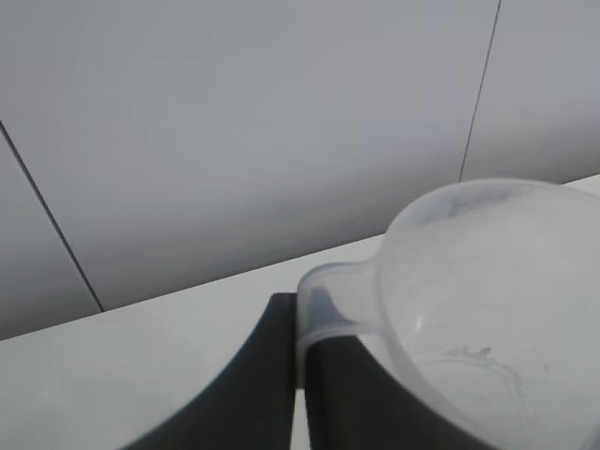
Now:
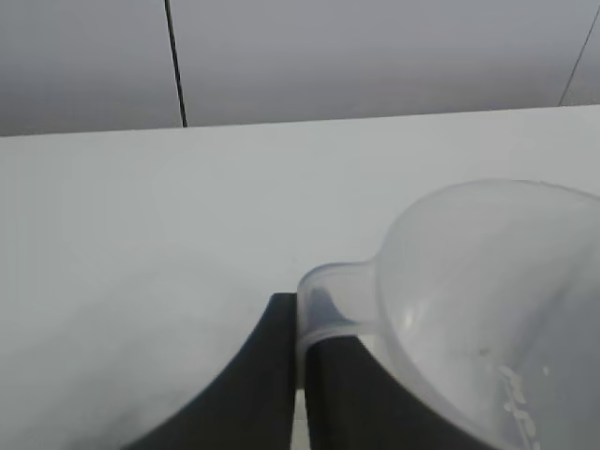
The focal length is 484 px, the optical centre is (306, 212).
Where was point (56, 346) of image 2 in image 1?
out of view
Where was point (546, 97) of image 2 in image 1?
[436, 181]
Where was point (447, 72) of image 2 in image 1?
[336, 183]
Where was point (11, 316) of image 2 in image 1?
out of view
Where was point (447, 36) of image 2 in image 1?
[327, 156]
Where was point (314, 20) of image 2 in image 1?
[190, 173]
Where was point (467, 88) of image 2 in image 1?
[358, 191]
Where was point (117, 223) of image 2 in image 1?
out of view
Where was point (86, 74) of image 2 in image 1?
out of view
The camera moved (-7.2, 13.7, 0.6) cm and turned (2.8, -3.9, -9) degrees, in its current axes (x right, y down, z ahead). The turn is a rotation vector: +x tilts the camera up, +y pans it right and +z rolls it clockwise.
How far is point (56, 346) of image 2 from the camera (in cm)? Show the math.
Same point in image 1: out of view, so can't triangulate
Depth ≈ 24.2 cm
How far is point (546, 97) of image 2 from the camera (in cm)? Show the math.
Same point in image 1: (436, 181)
Lens distortion: small
Without the rotation = (436, 181) rotated by (-2.8, 3.9, 9) degrees = (473, 228)
Disparity in y = 228 - 97 = 131 px
Pixels from centre = 228 - 212 = 16 px
Depth = (focal length * move down - pixels from centre * move ahead) / disparity = (484 * 13.7 - 16 * 0.6) / 131 = (6630.8 - 9.6) / 131 = 6621.2 / 131 = 50.5 cm
